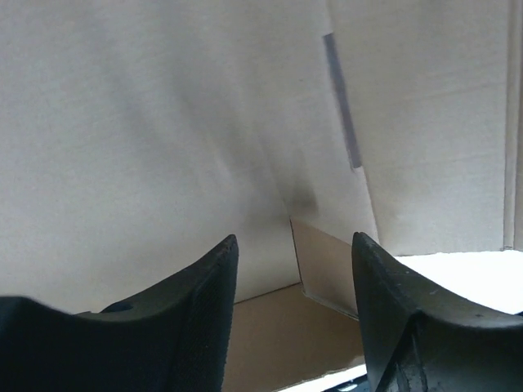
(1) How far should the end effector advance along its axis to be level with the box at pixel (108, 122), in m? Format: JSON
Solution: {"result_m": 0.047}
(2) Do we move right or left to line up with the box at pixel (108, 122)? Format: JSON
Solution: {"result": "left"}
